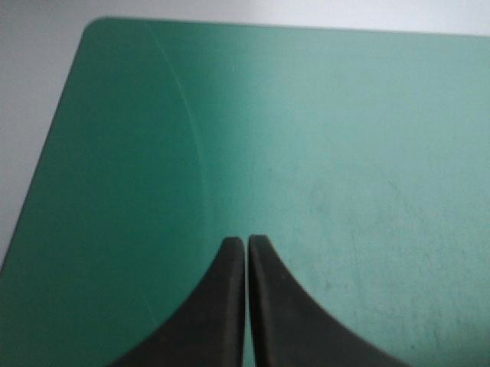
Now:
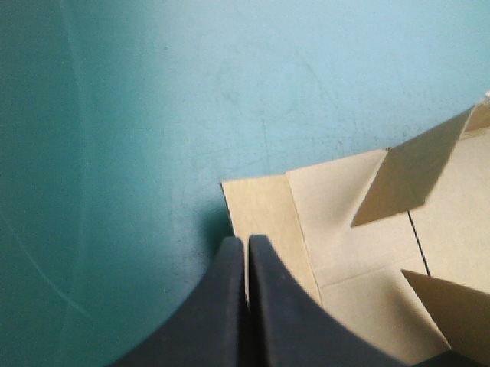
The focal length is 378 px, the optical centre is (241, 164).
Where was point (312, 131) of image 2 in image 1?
[399, 243]
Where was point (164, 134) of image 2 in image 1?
hidden
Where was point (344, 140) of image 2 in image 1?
[431, 253]
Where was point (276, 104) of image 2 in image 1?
[364, 217]
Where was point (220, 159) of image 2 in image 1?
[313, 263]
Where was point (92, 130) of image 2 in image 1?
[212, 234]
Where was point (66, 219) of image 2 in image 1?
hidden
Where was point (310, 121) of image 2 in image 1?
[396, 234]
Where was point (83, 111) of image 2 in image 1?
[207, 218]
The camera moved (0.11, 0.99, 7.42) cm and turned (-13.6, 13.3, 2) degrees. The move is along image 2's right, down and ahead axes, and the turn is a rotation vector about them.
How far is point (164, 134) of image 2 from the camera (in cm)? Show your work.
Same point in image 1: hidden, so can't triangulate
Depth ~ 32.3 cm
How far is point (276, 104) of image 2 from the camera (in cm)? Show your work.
Same point in image 1: (364, 217)
Lens distortion: small
Without the rotation = (364, 217) rotated by (13.6, -13.3, -2) degrees = (272, 123)
Parallax in y = 123 - 104 = 19 px
Pixels from centre = 123 - 164 = -41 px
Depth = (focal length * move down - pixels from centre * move ahead) / parallax = (378 * 0.99 - (-41) * 7.42) / 19 = (374.22 - (-304.22)) / 19 = 678.44 / 19 = 35.7 cm
